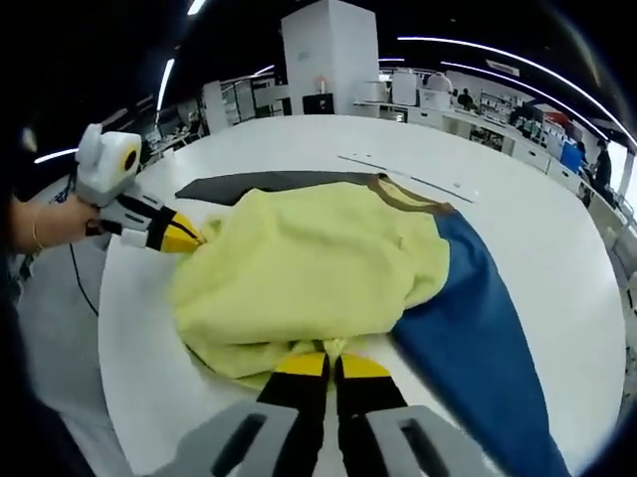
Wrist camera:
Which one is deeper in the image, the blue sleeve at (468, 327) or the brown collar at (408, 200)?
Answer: brown collar
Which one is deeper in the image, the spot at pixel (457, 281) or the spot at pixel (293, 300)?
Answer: spot at pixel (457, 281)
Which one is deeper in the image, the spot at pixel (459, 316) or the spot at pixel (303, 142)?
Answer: spot at pixel (303, 142)
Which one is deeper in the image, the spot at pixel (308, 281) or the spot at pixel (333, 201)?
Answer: spot at pixel (333, 201)
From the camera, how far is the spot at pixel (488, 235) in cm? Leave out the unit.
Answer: 22.1
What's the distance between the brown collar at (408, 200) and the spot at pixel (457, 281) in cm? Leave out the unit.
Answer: 14.9
